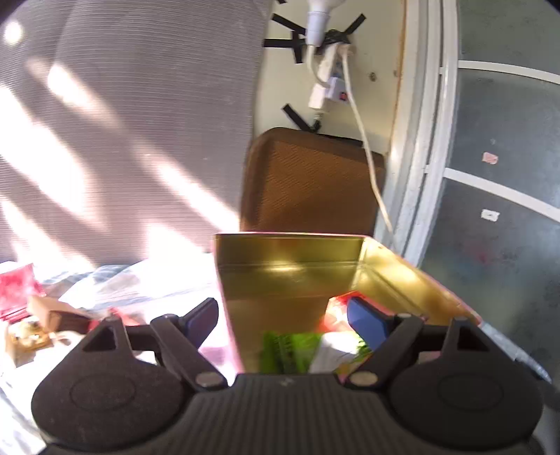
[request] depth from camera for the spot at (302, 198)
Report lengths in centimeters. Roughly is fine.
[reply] I'd estimate 49 cm.
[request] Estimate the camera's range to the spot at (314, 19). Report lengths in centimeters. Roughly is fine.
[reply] Its depth is about 28 cm.
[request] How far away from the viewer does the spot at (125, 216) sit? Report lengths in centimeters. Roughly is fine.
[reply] Roughly 35 cm from the viewpoint.
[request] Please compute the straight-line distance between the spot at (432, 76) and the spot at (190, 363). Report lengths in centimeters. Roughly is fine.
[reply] About 72 cm, straight-line.
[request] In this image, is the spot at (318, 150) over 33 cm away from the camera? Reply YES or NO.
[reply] YES
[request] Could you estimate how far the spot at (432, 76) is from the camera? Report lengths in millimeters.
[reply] Around 480 mm.
